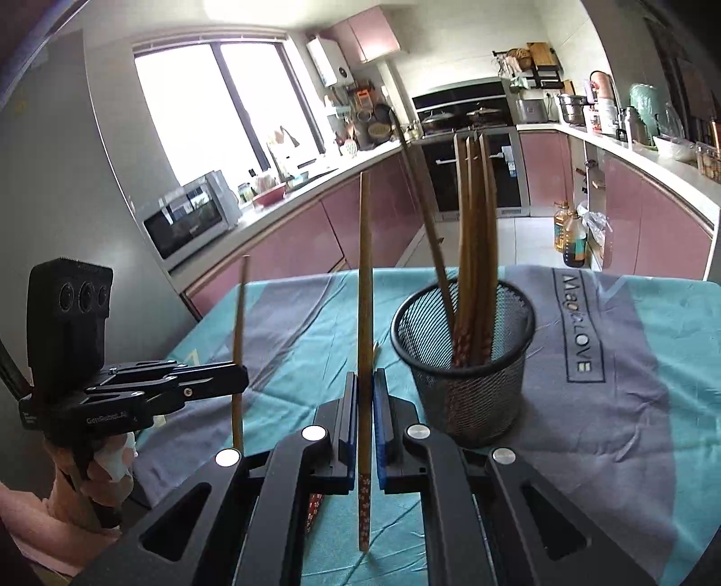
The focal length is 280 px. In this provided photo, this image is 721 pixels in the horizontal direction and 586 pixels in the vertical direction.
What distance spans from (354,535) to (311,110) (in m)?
2.71

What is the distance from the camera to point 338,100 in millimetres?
2015

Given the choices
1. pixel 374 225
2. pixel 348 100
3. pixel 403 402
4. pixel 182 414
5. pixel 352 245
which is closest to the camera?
pixel 403 402

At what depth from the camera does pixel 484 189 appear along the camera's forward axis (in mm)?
168

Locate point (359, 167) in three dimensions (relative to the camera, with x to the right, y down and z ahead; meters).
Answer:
(-0.019, -0.830, 1.435)

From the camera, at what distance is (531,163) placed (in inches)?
66.27

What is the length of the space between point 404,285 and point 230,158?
1697mm

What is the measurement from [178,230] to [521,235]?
2.16 metres

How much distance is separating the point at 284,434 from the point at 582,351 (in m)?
0.30

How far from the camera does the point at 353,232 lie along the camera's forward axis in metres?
1.42

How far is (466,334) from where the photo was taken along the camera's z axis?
18.0cm

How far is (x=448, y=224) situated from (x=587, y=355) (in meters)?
2.40

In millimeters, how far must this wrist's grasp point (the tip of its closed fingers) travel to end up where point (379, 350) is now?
179

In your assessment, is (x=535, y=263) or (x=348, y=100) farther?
(x=348, y=100)

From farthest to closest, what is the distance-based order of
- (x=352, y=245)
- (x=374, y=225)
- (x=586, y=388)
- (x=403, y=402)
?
(x=374, y=225) > (x=352, y=245) > (x=586, y=388) > (x=403, y=402)

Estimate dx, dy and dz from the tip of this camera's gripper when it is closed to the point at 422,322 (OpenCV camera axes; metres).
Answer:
(0.043, -0.029, 0.069)

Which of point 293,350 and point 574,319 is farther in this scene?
point 293,350

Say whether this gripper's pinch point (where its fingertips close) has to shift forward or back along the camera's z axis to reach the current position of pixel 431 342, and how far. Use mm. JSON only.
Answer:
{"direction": "forward", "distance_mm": 79}

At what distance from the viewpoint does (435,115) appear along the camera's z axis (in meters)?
1.96

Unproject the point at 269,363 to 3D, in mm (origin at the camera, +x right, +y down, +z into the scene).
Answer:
(-125, 70, 353)

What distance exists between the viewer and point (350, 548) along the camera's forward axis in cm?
14.6

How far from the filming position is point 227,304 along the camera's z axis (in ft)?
1.85

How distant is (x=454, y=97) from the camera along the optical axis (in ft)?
6.19

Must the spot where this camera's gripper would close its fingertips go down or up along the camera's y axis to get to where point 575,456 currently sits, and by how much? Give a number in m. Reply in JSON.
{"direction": "down", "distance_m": 0.070}

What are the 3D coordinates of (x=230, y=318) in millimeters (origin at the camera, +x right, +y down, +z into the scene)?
(-263, 12, 510)

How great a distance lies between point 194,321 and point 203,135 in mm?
1370

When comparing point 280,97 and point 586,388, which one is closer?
point 586,388
